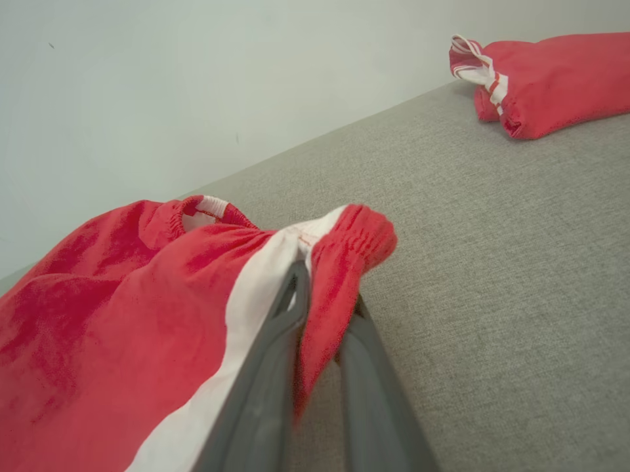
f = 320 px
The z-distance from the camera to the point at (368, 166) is 28 centimeters.
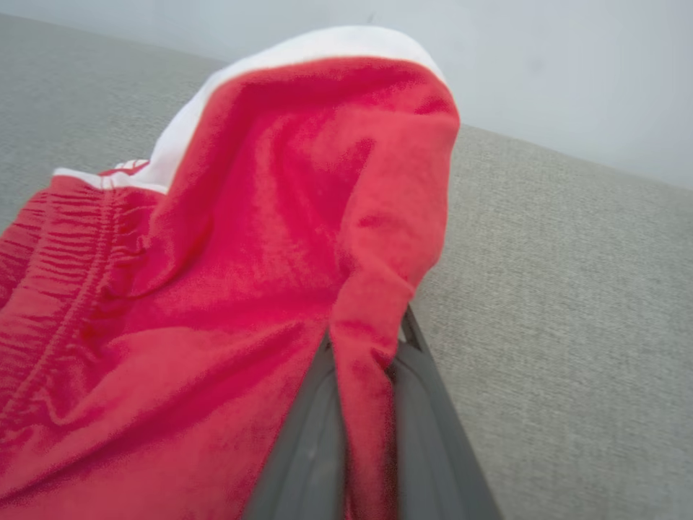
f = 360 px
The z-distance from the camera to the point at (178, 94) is 26 centimeters.
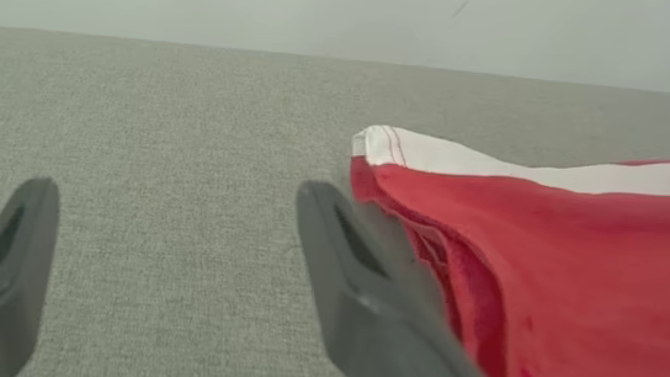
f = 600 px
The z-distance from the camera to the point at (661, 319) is 26 centimeters.
